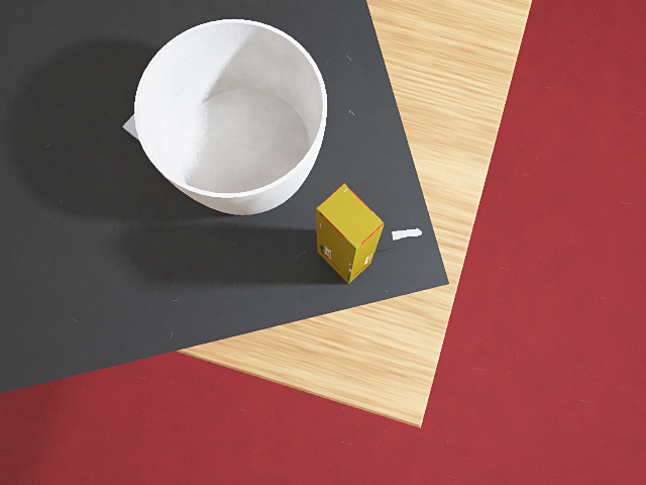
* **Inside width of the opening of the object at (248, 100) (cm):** 15.4
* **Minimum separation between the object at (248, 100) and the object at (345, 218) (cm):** 4.3
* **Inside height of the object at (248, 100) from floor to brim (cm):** 9.7
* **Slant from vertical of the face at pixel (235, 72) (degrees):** 11
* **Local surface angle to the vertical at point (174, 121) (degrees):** 11
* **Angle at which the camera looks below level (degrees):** 76
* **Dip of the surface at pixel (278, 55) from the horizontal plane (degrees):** 84
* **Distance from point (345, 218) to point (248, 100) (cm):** 23.3
